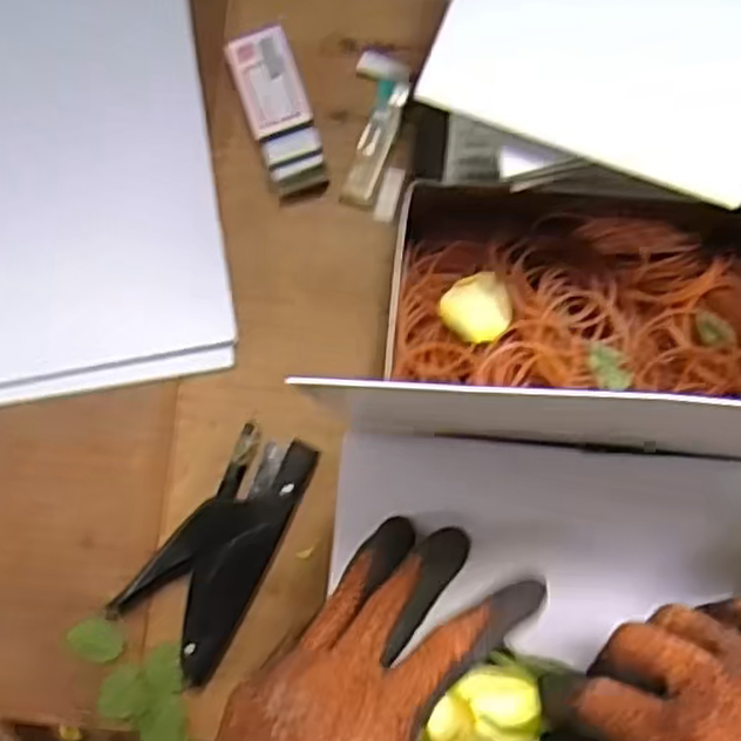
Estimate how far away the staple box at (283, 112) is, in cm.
53.0
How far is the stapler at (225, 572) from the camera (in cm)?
49.5
